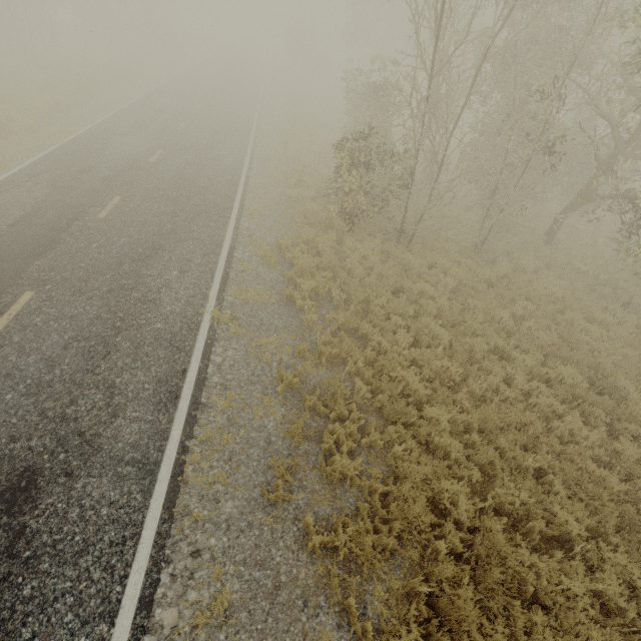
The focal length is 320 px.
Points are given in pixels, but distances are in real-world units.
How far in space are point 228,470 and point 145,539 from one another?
1354 mm

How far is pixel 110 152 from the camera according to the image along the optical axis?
509 inches

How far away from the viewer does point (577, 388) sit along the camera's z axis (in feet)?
26.4

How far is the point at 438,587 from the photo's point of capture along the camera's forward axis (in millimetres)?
4387

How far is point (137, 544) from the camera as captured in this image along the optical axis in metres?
4.20

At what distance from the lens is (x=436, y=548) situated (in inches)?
193

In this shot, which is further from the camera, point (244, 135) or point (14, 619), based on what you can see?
point (244, 135)

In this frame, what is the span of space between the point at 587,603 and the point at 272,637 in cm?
482

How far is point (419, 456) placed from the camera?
20.4 feet

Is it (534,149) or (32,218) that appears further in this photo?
(534,149)

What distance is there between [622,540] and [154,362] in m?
8.86

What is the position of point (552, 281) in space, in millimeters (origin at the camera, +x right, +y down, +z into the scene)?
(8466, -1408, 11703)

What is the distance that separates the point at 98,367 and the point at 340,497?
4875 mm

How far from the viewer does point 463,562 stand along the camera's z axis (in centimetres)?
504

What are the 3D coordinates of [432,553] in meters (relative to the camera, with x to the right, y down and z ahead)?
(1.73, 3.60, 4.95)

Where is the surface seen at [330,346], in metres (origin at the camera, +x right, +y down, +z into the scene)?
(0.22, 0.58, 7.29)

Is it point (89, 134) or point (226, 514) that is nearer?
point (226, 514)

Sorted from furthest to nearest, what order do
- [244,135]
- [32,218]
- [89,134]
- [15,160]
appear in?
[244,135] → [89,134] → [15,160] → [32,218]

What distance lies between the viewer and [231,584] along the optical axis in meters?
4.20

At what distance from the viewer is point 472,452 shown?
605cm

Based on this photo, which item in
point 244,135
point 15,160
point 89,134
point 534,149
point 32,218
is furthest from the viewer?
point 244,135

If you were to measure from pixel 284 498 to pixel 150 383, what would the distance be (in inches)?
124

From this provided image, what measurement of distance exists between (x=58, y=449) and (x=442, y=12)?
10.7m
